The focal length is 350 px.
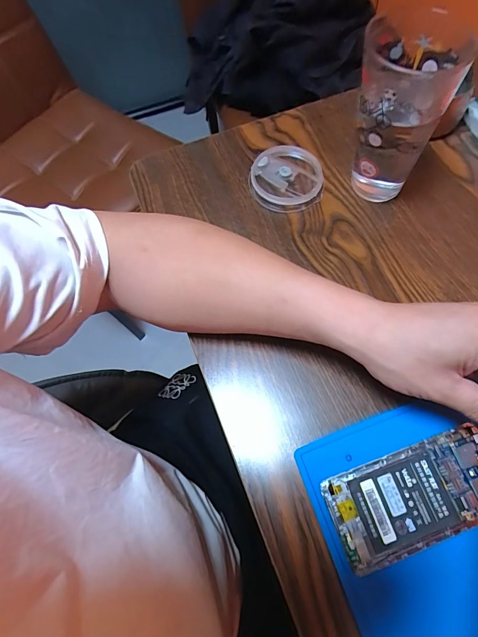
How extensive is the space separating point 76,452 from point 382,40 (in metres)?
0.430

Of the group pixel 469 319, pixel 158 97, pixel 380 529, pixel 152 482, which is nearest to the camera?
pixel 469 319

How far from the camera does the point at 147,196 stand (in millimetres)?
432

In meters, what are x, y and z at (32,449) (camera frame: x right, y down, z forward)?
(-0.149, 0.097, 0.267)

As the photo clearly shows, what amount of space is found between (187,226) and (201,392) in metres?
0.296

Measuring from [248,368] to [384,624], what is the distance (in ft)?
0.726

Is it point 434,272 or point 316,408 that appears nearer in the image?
point 316,408

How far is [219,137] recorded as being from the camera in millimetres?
452

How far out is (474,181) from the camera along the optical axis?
0.376m

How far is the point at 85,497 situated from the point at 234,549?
0.719ft

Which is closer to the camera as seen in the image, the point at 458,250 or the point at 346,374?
the point at 346,374

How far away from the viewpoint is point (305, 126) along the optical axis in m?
0.444

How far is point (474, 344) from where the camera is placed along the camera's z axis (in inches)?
7.98

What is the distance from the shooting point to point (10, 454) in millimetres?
260

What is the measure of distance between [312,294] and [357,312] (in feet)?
0.118

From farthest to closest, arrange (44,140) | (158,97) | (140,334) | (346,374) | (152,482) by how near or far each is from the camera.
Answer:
(158,97)
(140,334)
(44,140)
(152,482)
(346,374)

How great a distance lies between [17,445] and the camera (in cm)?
26.1

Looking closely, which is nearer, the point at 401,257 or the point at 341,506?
the point at 341,506

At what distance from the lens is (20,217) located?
0.278 m

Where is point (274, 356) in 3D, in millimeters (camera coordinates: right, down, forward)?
(35, 37, 324)

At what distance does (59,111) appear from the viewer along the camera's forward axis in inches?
37.47

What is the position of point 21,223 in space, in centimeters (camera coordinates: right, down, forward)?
(-15.6, -6.8, 27.7)

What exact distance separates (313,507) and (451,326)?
176mm
